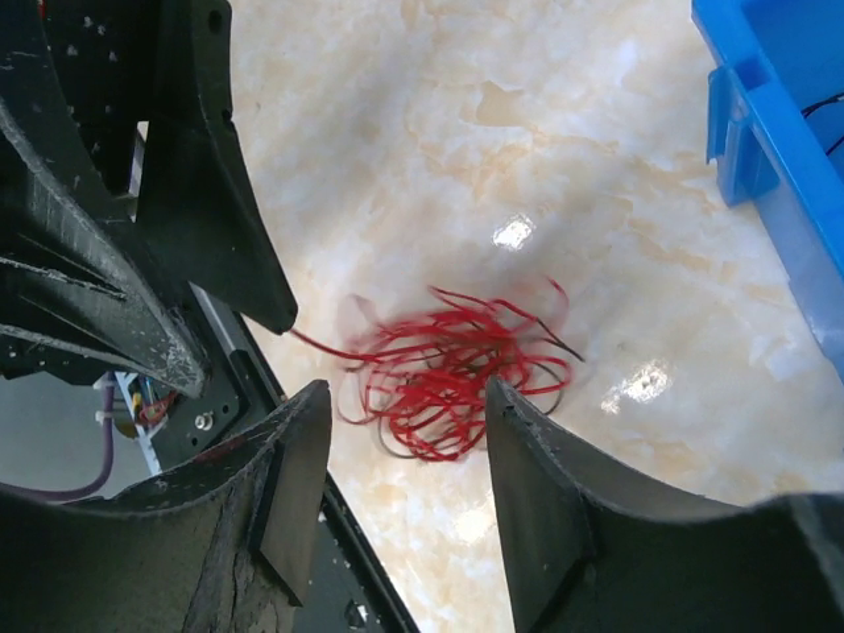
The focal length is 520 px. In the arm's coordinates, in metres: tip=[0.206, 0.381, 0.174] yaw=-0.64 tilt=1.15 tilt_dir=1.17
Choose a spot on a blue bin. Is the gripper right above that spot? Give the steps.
Blue bin: pixel (778, 49)
Going straight down, the gripper lands at: (543, 412)
Error right in the picture ≈ 0.114 m
Error up in the picture ≈ 0.123 m
Picture right, in the arm's axes = (cos(yaw), sin(yaw)) = (cos(-0.64), sin(-0.64)) = (0.802, -0.597)
Picture up, in the arm's axes = (-sin(yaw), cos(yaw)) = (0.597, 0.802)
Move = error right × picture right + error up × picture up = 0.114 × (0.802, -0.597) + 0.123 × (0.597, 0.802) = (0.165, 0.031) m
New position = tip + move = (0.206, 0.381) + (0.165, 0.031) = (0.371, 0.412) m
Length of the move = √(0.165² + 0.031²) = 0.168 m
Lined up (within 0.02 m)? 0.168 ≥ 0.02, so no
